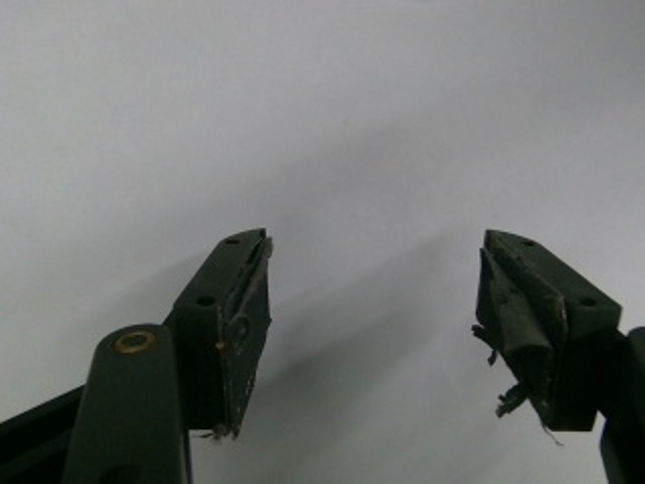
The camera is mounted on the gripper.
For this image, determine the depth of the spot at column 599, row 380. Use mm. It's roughly 71mm from the lens.
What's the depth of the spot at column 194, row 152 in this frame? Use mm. It's about 138mm away.
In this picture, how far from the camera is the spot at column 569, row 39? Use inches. The spot at column 569, row 39 sits about 6.5in away.
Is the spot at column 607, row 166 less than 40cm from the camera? yep
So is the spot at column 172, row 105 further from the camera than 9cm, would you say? yep
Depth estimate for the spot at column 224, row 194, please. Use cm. Looks like 13.4cm.
